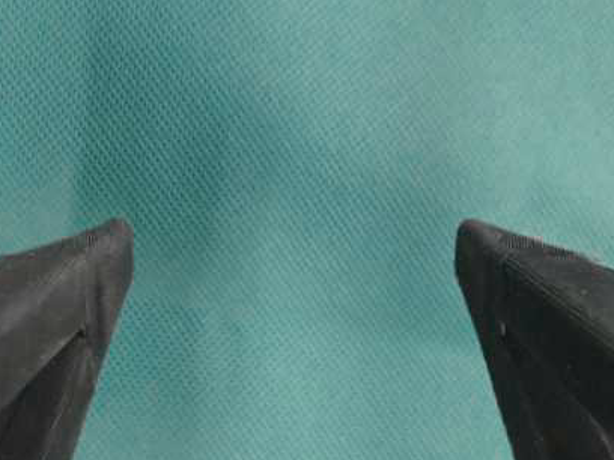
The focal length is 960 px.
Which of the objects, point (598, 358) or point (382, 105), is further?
point (382, 105)

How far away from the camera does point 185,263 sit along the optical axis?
206 mm

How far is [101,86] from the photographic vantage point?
0.198 metres

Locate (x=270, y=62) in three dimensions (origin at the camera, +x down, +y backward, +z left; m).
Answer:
(-0.036, -0.202, 0.008)

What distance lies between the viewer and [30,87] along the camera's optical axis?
0.196 m

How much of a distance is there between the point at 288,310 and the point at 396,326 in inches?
0.97

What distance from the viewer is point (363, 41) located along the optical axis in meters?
0.204

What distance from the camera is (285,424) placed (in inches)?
8.39

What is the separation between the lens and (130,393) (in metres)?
0.208

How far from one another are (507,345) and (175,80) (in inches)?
3.68

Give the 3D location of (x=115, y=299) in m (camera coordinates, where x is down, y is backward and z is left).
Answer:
(0.011, -0.156, 0.031)

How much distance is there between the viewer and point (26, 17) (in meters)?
0.194

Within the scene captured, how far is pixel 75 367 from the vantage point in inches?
5.50

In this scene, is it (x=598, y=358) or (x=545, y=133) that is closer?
(x=598, y=358)

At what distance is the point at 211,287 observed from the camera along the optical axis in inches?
8.16

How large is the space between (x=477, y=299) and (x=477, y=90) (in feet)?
0.225

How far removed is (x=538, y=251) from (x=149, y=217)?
90mm

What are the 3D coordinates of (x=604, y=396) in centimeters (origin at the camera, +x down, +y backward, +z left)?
(1.9, -11.0, -3.3)

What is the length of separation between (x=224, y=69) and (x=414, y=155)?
0.147ft

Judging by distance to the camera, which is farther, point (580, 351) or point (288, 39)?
point (288, 39)

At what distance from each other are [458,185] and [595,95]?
0.036 meters
